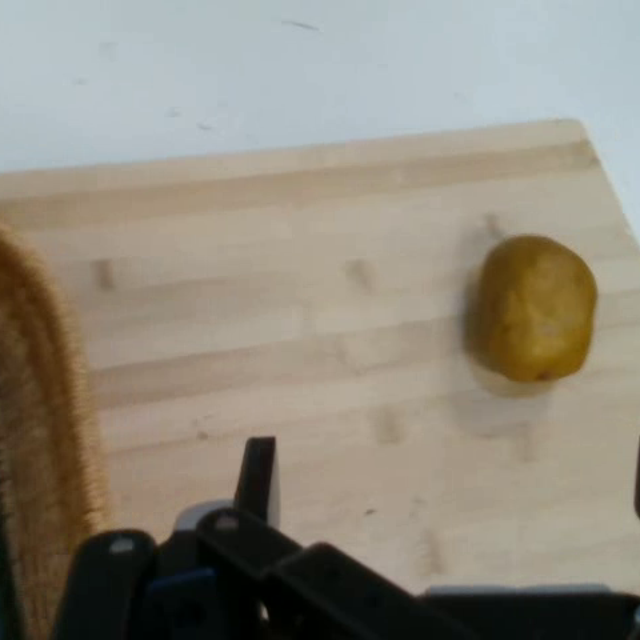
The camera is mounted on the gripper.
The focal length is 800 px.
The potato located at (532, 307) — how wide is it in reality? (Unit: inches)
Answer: 3.1 in
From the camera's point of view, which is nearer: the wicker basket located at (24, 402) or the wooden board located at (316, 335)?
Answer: the wicker basket
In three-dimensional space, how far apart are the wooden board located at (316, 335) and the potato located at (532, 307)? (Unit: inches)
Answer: 4.9 in
